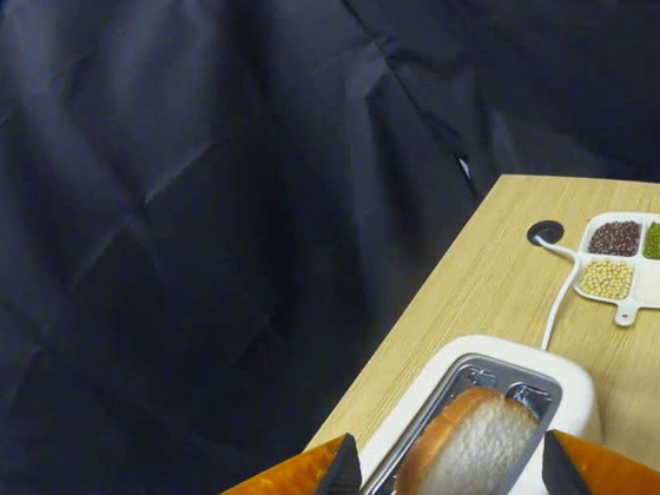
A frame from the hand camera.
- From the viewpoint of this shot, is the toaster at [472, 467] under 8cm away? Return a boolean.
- False
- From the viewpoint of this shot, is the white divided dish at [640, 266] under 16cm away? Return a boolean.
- False
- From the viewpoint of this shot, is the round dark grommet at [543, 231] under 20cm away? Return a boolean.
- False
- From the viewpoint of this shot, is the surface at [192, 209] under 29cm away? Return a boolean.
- False
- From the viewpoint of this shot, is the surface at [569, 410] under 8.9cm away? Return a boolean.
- False
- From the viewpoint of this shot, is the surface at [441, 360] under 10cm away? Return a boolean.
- False
